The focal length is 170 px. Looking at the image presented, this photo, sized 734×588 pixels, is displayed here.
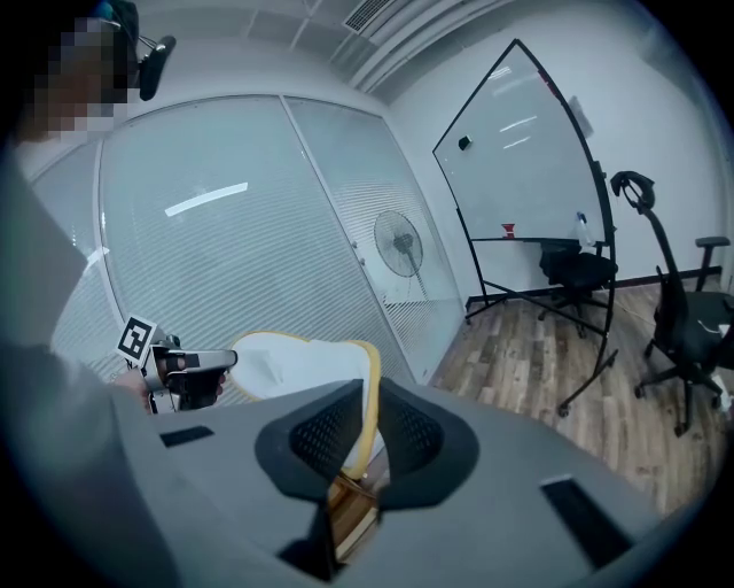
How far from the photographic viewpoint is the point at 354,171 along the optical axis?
1.024 meters

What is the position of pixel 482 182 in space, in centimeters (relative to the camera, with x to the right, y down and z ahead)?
(76.3, -76.0, 94.0)

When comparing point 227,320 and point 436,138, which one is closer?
point 227,320

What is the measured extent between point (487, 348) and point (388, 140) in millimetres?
2075

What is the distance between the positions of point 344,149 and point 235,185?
0.772 metres

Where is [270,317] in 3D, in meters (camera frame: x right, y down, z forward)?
(-0.428, 0.104, 0.670)

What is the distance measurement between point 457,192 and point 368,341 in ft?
4.669

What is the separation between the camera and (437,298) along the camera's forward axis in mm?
1464

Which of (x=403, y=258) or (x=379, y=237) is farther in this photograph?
(x=403, y=258)

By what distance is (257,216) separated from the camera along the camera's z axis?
0.654 metres

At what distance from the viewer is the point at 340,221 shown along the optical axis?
36.16 inches

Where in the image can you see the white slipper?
(302,365)

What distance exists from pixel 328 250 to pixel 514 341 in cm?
153.8

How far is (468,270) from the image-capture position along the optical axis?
1.787 metres

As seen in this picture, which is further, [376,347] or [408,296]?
[408,296]

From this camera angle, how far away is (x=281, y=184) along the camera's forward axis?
723mm

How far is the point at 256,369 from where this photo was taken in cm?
18.2

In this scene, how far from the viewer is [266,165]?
0.671 m
